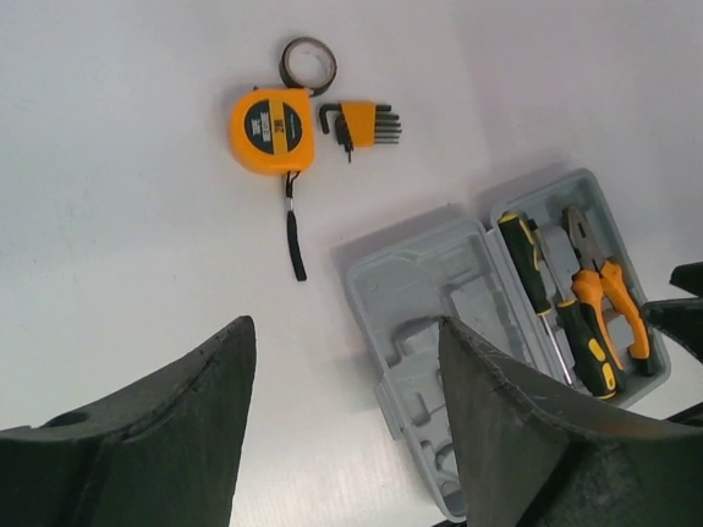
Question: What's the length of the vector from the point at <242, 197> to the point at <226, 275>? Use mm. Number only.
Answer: 57

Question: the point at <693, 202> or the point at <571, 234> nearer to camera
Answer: point at <571, 234>

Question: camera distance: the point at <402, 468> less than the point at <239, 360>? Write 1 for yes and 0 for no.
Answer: 0

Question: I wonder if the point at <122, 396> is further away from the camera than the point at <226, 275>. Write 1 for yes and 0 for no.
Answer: 0

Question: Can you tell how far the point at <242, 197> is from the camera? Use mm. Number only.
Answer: 338

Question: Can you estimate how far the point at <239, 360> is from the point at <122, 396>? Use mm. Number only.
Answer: 41

